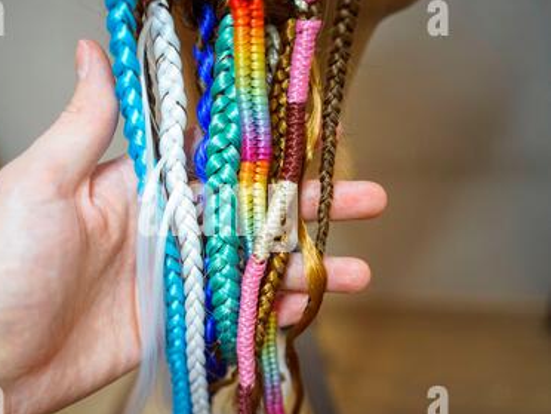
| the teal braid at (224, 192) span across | 1.1 cm. |
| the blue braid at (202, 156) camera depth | 23.8 cm. |
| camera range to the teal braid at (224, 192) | 22.7 cm. |
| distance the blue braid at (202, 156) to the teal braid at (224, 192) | 2.3 cm. |
